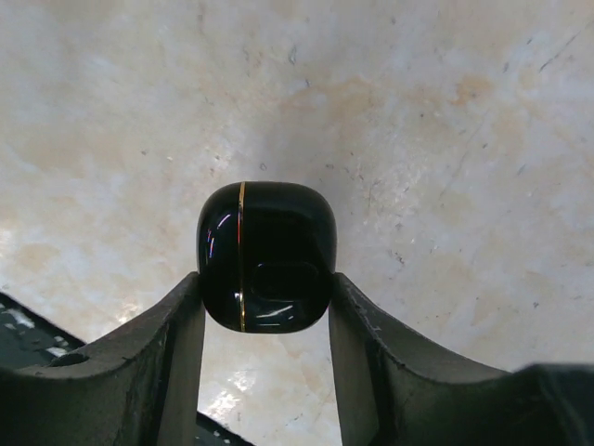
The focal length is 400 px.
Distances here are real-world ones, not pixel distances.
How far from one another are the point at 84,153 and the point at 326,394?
0.554 ft

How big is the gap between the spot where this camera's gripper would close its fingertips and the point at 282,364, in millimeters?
79

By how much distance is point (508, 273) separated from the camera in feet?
0.616

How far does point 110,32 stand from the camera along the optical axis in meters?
0.159

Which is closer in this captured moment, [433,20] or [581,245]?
[433,20]

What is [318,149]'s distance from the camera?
0.172 meters

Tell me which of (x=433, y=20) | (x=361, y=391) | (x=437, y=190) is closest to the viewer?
(x=361, y=391)

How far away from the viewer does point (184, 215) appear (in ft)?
0.602

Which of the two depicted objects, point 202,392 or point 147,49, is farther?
point 202,392

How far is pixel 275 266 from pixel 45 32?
5.48 inches

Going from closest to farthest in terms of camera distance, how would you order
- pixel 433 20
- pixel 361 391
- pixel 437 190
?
pixel 361 391 → pixel 433 20 → pixel 437 190

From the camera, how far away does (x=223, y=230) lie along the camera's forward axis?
11.8 cm

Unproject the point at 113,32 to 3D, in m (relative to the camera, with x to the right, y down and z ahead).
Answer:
(-0.075, -0.078, 0.159)

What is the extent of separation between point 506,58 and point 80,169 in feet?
0.609

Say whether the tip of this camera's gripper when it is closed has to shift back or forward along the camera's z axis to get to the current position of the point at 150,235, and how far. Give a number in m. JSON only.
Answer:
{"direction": "forward", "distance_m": 0.038}

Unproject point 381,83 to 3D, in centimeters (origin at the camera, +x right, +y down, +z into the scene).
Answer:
(3.4, -5.6, 16.3)

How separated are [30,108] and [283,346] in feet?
0.529

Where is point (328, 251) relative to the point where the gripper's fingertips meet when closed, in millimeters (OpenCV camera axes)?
(20, -13, -23)

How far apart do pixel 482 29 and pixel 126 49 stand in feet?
0.463

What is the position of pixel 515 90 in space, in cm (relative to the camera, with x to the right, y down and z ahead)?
(8.7, -5.3, 16.3)

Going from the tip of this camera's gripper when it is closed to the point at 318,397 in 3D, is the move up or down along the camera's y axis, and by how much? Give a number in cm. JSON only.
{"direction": "down", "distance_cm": 7.1}

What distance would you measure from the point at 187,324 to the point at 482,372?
0.228ft

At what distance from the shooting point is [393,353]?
78 mm

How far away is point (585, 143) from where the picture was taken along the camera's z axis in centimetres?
16.9

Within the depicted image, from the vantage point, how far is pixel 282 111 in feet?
0.550

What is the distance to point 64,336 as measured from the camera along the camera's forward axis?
20.7 centimetres
